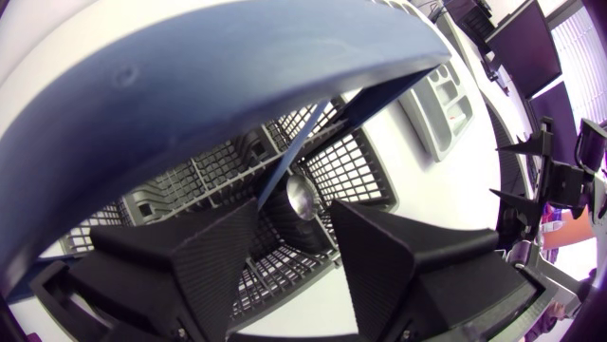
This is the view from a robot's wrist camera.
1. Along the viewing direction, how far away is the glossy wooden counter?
Not in frame.
2. Distance of the spot at column 330, row 333 from the lens?
Around 20.4 cm.
3. Estimate how far the spot at column 474, row 120 lies from the spot at column 452, row 110 in the physical scene.
Around 15.9 cm.
4. Point to a spoon.
column 302, row 195
